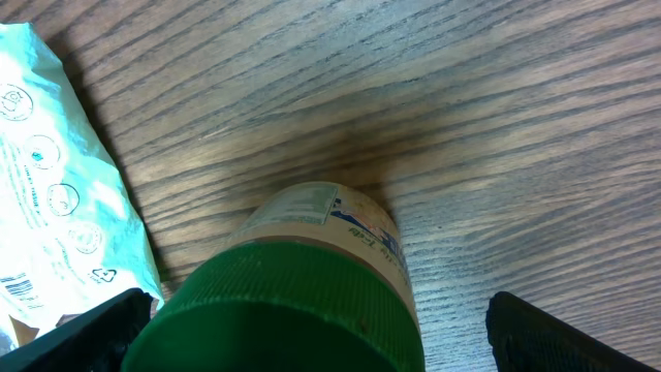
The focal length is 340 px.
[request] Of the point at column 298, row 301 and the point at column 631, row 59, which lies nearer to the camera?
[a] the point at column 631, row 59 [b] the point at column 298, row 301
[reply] b
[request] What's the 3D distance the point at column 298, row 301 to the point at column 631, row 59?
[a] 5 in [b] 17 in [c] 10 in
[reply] a
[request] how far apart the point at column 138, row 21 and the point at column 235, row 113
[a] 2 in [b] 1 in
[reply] a
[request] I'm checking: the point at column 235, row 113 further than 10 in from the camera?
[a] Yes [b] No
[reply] b
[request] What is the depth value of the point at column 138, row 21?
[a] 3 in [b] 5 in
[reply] b
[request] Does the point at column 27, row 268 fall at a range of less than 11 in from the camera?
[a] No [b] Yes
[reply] b
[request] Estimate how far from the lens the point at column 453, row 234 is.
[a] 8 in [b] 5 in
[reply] b
